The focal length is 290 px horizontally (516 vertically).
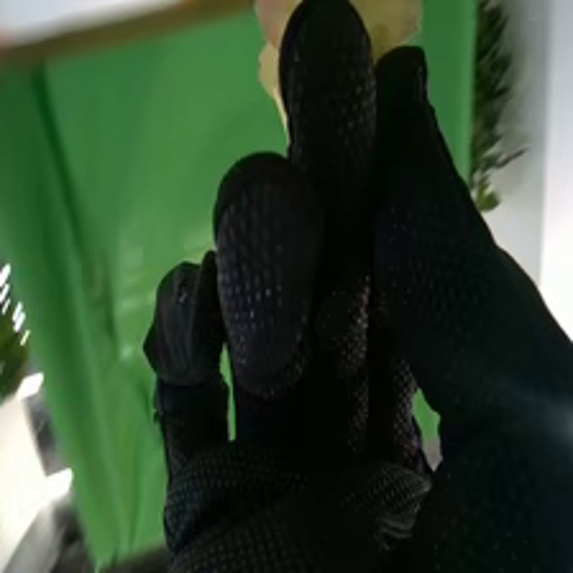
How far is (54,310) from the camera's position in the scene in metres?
1.094

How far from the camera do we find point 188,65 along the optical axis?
1.085m

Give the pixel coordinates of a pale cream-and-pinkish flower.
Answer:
[395,24]

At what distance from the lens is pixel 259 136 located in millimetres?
1166

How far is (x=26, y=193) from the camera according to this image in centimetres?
103.6

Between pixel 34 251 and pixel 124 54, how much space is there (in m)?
0.527

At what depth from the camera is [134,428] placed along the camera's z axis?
1.222 metres

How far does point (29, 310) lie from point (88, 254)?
0.231 meters

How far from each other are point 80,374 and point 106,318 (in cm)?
16.1

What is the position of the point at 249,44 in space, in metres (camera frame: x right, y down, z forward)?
(-0.154, -0.520, 1.110)

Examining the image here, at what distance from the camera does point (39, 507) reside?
2401 mm

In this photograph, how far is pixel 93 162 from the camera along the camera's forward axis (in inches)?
42.51

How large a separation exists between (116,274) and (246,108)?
0.638m

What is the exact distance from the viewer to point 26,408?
7.611 feet

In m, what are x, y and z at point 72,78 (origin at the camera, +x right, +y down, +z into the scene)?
(-0.784, -0.421, 1.038)
